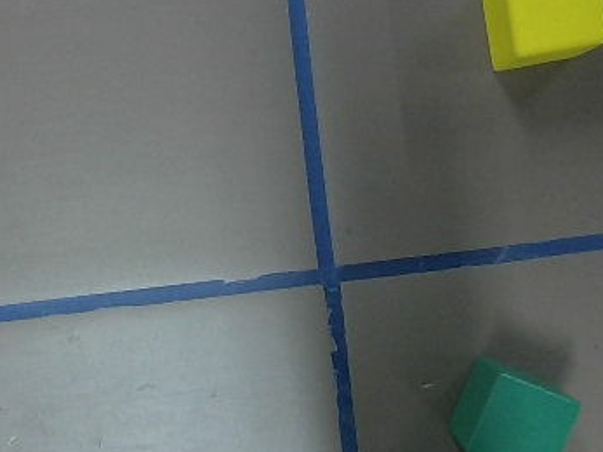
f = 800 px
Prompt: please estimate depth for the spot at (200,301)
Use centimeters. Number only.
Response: 48.1

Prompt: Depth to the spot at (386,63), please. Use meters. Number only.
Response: 0.478

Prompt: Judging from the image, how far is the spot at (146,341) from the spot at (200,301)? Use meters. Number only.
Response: 0.041

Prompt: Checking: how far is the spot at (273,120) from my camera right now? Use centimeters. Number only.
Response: 47.8

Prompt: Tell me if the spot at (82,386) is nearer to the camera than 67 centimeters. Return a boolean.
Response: True

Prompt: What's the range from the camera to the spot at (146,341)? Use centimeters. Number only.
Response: 48.1

